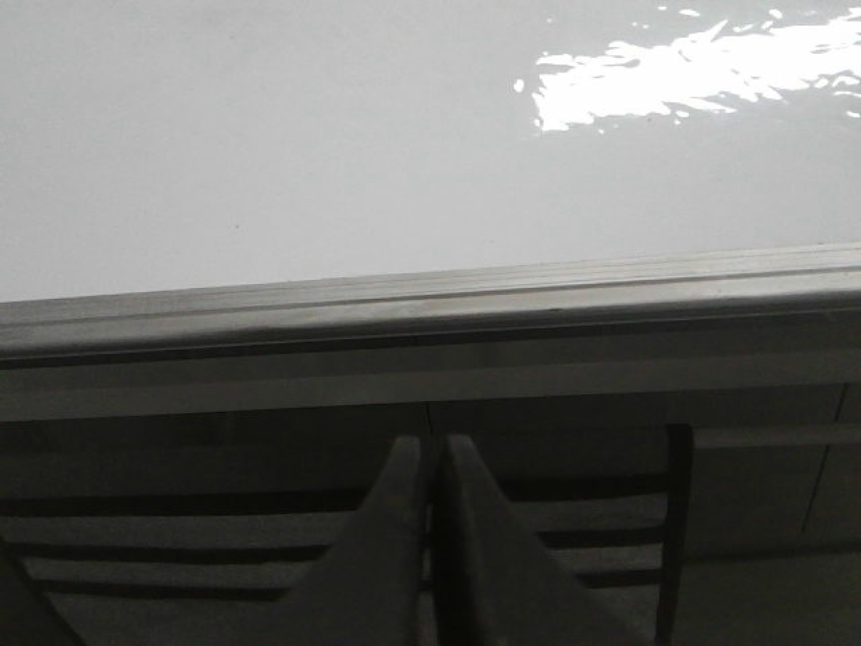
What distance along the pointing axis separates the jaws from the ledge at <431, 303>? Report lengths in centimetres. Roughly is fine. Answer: About 13 centimetres.
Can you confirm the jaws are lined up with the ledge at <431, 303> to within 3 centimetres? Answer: Yes.
